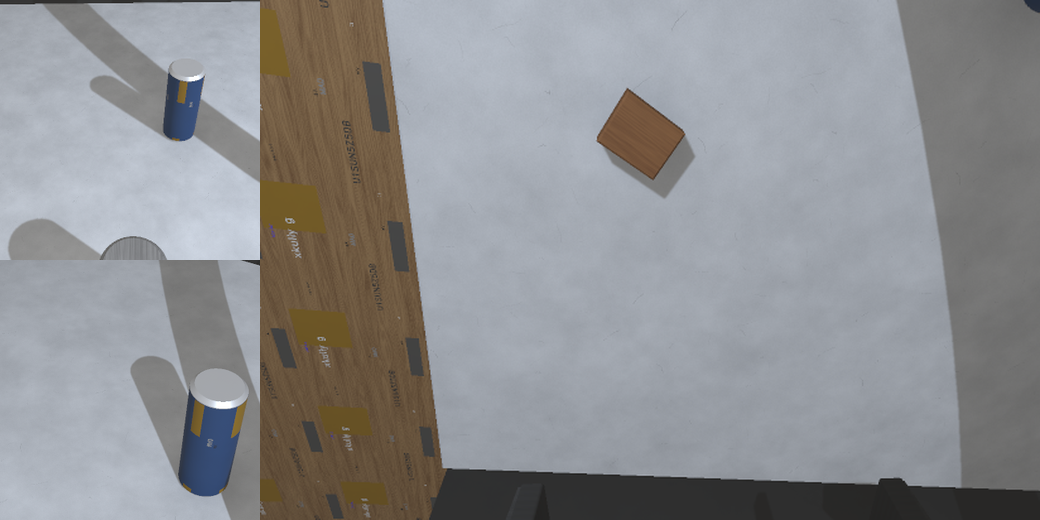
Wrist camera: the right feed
Is the block at (x=640, y=134) within a radius of 31 cm around the gripper fingertips?
A: No B: Yes
-> B: Yes
